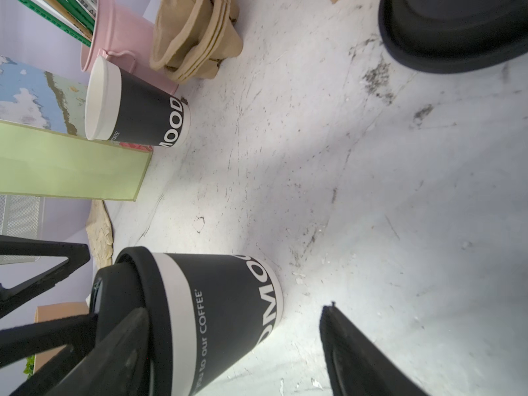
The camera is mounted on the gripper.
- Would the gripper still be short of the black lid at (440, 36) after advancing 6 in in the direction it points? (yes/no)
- No.
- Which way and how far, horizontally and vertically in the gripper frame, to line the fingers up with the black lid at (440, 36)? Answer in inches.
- It's 4.1 in right and 4.0 in up.
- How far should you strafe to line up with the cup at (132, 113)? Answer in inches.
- From here, 4.3 in left.
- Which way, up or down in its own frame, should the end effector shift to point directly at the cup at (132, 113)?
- Go up.
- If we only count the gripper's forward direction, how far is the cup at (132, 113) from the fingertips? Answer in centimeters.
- It's 19.7 cm.
